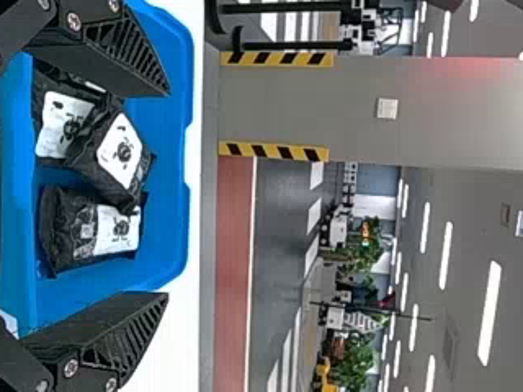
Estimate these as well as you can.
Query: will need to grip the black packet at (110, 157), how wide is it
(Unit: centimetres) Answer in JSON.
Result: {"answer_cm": 7}
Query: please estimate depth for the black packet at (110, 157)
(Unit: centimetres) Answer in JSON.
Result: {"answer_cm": 34}
